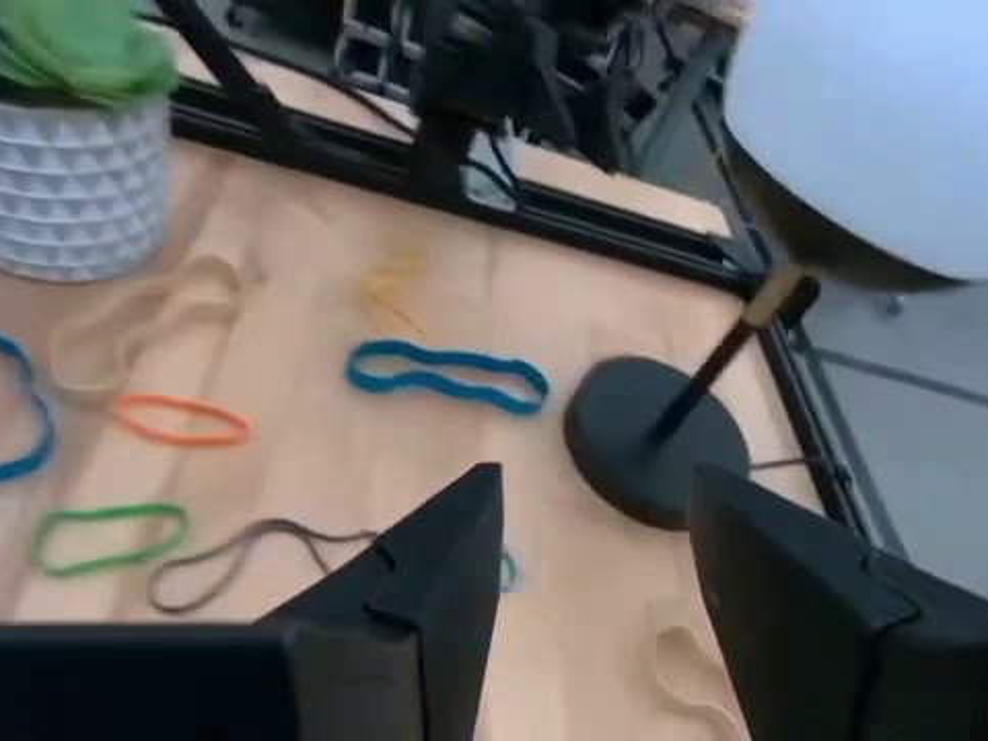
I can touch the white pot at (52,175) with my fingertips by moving 11.3 in left, 1.2 in up and 11.9 in forward.
